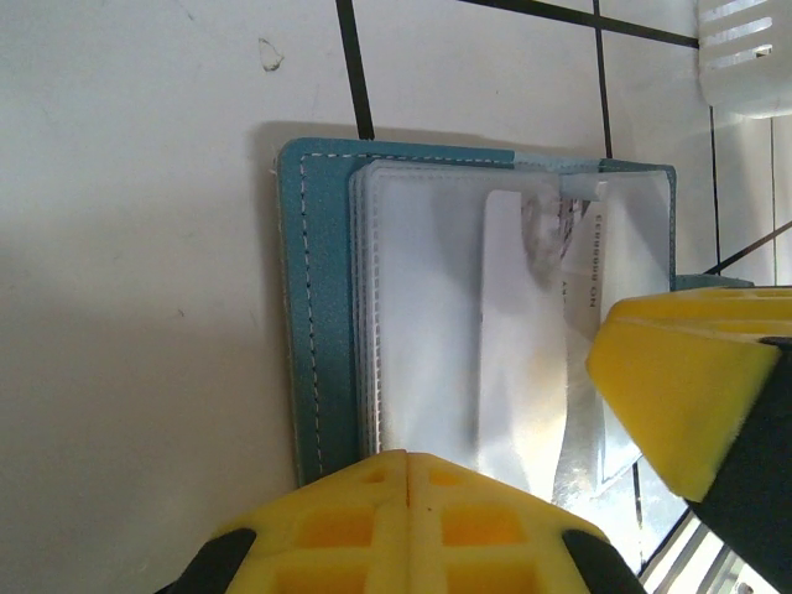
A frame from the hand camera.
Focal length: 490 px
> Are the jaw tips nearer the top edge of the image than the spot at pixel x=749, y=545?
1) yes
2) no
1
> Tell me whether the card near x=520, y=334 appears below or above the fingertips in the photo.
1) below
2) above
2
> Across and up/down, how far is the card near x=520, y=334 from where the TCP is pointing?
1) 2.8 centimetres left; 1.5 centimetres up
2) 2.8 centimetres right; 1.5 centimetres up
2
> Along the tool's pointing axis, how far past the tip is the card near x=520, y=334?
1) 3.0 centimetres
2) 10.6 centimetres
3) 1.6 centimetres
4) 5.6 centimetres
1
